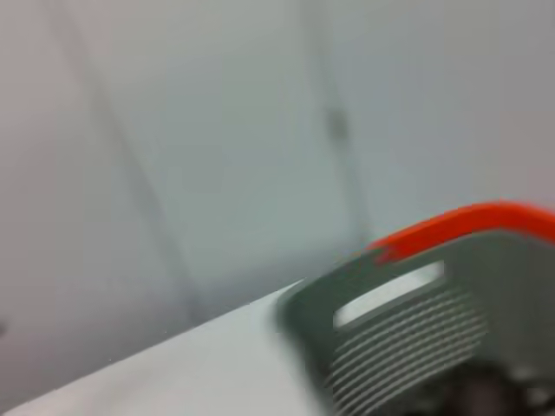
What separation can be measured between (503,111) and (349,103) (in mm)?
218

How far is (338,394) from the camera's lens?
0.48 meters

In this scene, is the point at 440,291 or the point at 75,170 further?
the point at 75,170

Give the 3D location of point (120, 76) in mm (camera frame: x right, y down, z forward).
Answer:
(-211, -174, 687)

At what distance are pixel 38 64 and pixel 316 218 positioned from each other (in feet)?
1.48

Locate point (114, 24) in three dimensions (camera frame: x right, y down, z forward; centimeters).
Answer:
(-20.9, -23.2, 66.2)

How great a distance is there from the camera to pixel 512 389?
1.652 ft

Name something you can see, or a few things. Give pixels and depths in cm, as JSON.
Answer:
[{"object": "bin", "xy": [408, 339], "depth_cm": 49.7}]

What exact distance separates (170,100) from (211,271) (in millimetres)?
277

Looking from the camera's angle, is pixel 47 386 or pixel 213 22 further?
pixel 47 386

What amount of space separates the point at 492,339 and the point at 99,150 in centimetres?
53.7

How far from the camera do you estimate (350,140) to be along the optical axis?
769 millimetres

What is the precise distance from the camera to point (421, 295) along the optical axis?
19.15 inches

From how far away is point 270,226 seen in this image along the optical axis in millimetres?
838

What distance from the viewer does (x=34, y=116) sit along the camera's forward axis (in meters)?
0.68

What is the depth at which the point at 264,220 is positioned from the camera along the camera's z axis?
2.726 feet

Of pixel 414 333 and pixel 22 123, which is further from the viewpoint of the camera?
pixel 22 123

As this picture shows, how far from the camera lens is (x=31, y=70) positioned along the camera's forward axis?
2.143ft
